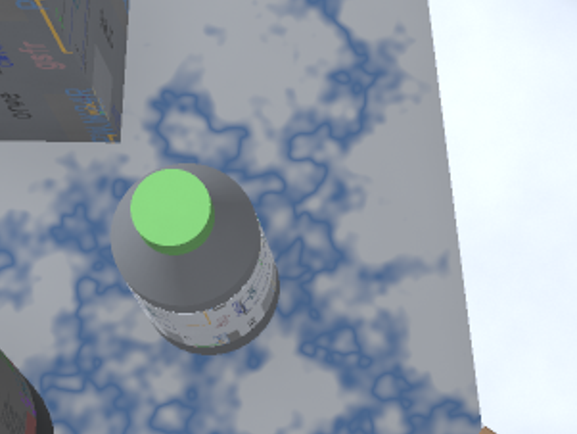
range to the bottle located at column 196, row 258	38 inches
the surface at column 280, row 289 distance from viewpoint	42 inches
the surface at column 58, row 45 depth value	38 inches
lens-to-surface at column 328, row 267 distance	42 inches
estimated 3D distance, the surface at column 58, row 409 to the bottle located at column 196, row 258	5 inches
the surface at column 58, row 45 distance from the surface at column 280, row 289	6 inches
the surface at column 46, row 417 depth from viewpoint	41 inches
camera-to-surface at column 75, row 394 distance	41 inches
